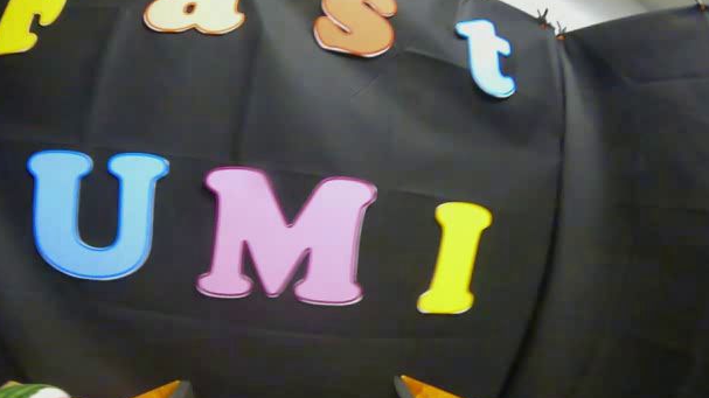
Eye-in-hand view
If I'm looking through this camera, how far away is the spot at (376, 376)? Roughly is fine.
34 in.

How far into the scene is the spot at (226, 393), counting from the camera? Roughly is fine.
30 in.

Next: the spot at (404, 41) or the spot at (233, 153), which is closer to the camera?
The spot at (233, 153).

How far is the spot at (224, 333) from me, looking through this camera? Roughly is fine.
30 in.

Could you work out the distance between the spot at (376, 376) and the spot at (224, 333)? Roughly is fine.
16 in.

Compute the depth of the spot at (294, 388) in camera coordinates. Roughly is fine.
32 in.

